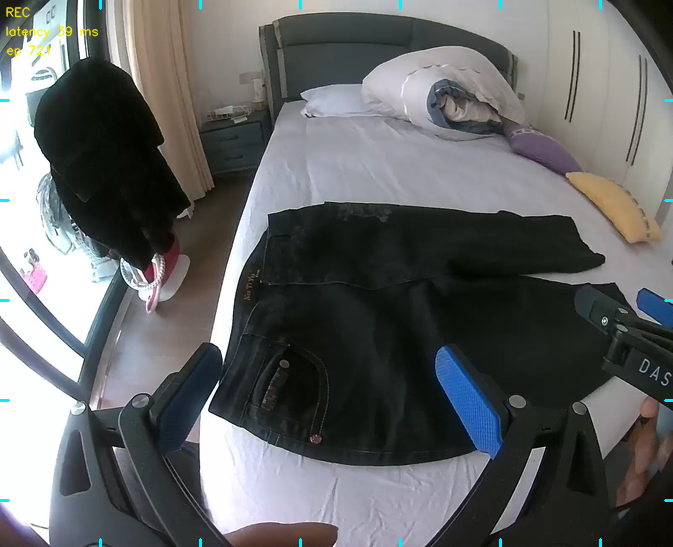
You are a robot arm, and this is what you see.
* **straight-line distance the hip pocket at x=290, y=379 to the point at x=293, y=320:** 80 mm.
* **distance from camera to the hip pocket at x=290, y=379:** 266 mm.
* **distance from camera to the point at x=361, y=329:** 311 mm.
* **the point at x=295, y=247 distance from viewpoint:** 412 mm.
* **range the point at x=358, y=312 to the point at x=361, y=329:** 28 mm.
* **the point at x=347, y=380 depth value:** 266 mm.
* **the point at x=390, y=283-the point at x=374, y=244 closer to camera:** The point at x=390, y=283.
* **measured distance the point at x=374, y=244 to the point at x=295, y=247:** 129 mm.
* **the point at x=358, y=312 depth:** 330 mm.
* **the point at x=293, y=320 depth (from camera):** 323 mm.
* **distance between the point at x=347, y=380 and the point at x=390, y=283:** 152 mm.
